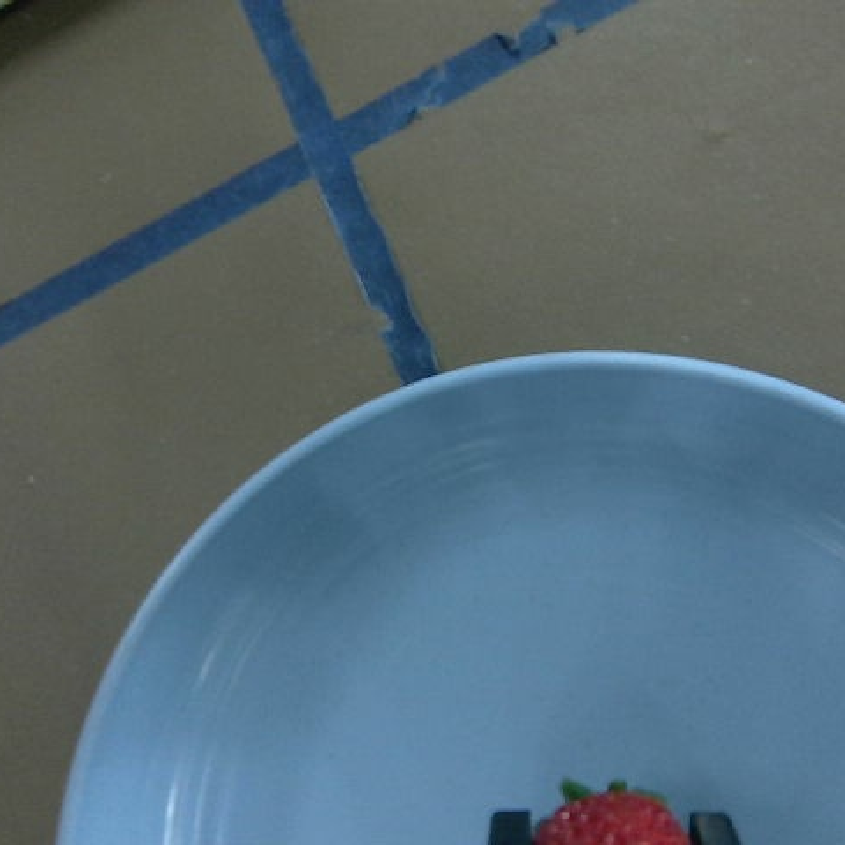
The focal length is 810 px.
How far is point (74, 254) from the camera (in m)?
0.20
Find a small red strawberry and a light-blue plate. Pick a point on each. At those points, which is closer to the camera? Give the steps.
Small red strawberry: at (617, 817), depth: about 13.7 cm
Light-blue plate: at (678, 576), depth: about 16.0 cm
Depths: 13.7 < 16.0
Closer to the camera: small red strawberry
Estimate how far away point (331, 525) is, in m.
0.17
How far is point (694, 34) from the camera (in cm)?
17.6
